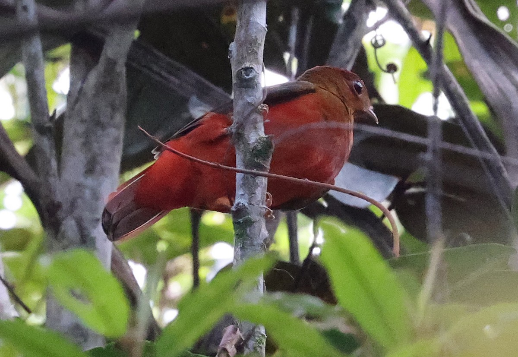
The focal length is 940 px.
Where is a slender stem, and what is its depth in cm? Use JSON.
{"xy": [195, 244], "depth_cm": 73.9}
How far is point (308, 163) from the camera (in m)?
0.773
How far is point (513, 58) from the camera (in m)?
0.686
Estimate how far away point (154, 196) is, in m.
0.807
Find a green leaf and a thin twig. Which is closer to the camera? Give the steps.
Green leaf: pixel (365, 285), depth ≈ 41.3 cm
Thin twig: pixel (287, 180), depth ≈ 55.9 cm
Comparison: 41.3 < 55.9
Answer: green leaf
